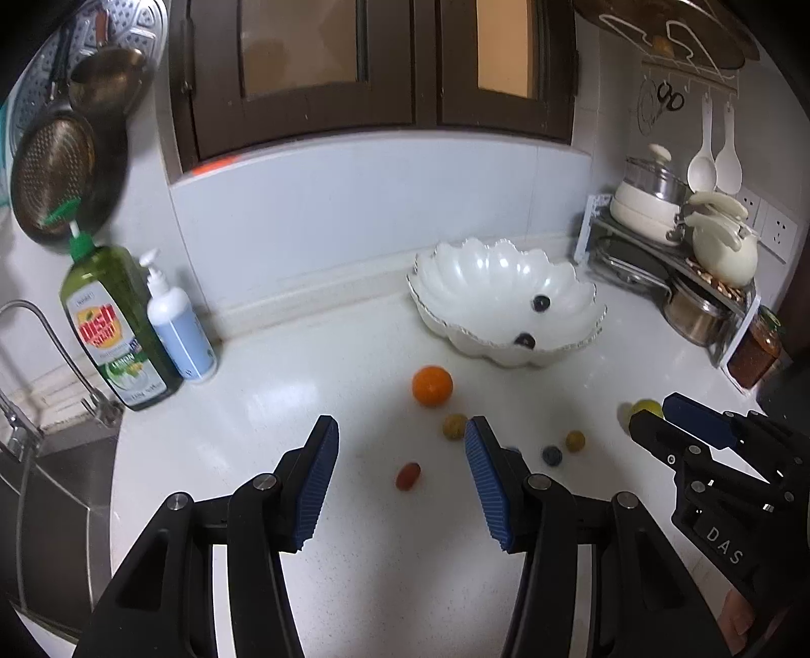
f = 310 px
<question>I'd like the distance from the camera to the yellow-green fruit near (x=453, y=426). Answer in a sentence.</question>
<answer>That's 29.7 cm.</answer>
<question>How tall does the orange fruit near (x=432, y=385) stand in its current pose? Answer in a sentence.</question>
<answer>I'd say 3.5 cm.</answer>
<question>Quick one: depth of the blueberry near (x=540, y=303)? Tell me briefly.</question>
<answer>About 44.2 cm from the camera.</answer>
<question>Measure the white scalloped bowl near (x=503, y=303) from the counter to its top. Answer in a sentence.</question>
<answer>Its top is 6.7 cm up.</answer>
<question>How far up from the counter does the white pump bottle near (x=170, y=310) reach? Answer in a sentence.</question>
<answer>Its top is 14.9 cm up.</answer>
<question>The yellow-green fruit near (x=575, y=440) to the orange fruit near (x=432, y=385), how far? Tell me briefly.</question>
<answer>16.5 cm</answer>
